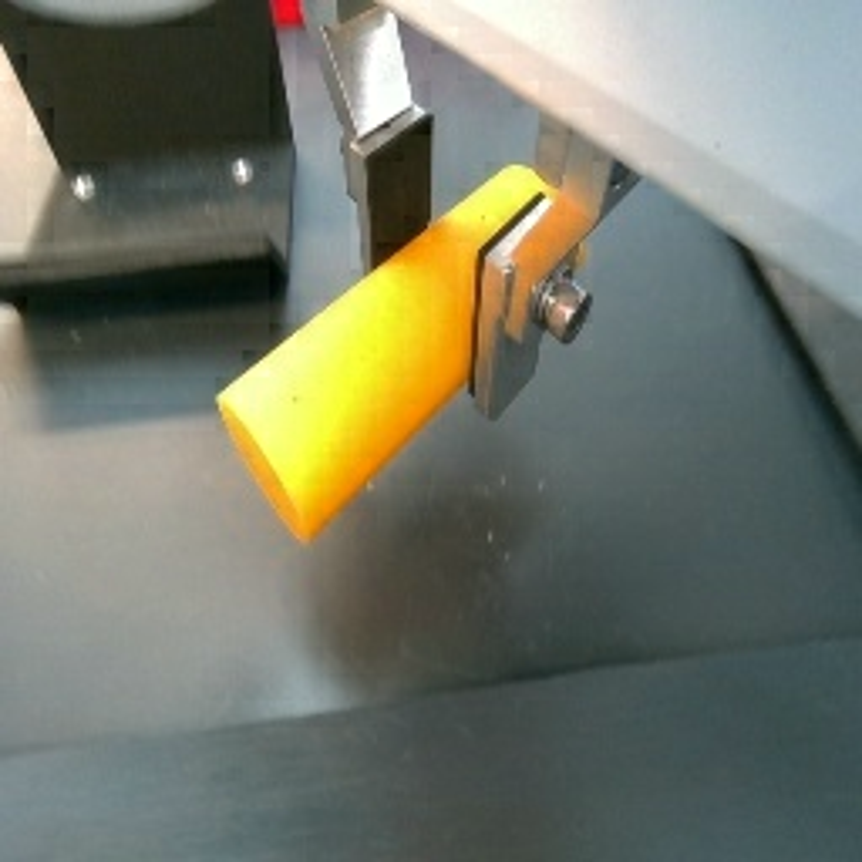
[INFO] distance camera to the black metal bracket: 10 inches
